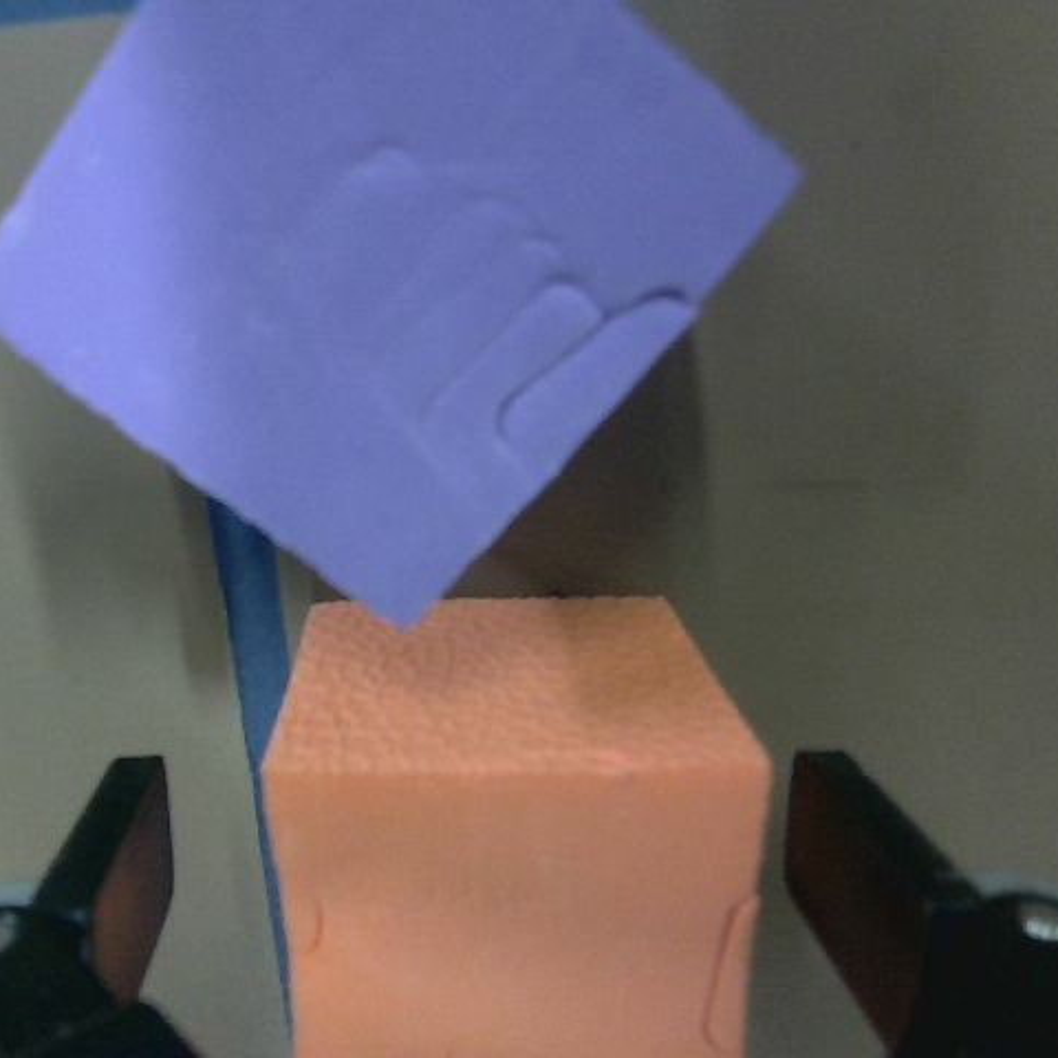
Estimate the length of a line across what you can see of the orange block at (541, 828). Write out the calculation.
True span ≈ 5.7 cm
Edges: (272, 828), (761, 828)
Span in pixels = 761 − 272 = 489 px
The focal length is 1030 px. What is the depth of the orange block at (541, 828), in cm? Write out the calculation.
Distance = focal length × true span ÷ span in pixels = 1030 × 5.7 ÷ 489 = 12.0 cm
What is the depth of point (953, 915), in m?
0.106
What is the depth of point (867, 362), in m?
0.162
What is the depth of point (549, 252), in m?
0.102
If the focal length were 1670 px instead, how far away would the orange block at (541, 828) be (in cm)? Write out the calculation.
Distance = focal length × true span ÷ span in pixels = 1670 × 5.7 ÷ 489 = 19.5 cm
